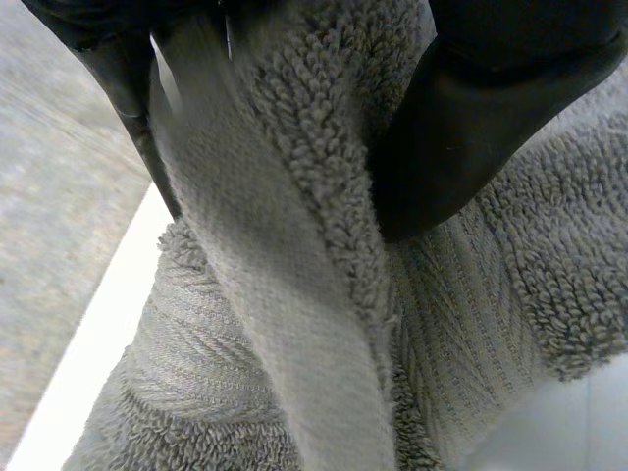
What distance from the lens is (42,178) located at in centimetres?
47.5

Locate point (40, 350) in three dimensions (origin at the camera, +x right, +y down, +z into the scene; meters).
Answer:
(-0.333, 0.136, 0.463)

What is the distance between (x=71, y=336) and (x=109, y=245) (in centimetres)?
12.4

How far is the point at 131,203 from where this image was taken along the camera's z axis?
0.547 meters

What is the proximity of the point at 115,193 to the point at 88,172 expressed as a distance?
4.2 centimetres

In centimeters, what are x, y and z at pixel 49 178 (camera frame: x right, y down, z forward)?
(-33.4, -7.6, 48.0)

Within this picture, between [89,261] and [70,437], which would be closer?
[70,437]

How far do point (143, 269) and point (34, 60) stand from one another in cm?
30.2

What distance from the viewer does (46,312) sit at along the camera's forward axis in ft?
1.543

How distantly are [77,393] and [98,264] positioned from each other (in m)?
0.174

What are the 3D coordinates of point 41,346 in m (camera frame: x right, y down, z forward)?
(-0.333, 0.132, 0.464)

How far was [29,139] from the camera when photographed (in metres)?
0.469

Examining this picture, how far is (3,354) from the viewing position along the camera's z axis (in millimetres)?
439

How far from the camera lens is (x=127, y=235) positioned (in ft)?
1.743

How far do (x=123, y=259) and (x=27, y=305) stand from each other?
116mm

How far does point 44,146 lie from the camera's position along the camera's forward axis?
47.9 cm

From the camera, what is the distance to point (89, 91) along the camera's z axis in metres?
0.517

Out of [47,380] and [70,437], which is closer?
[70,437]

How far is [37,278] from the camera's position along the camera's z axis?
1.530 feet

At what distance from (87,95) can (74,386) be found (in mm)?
371
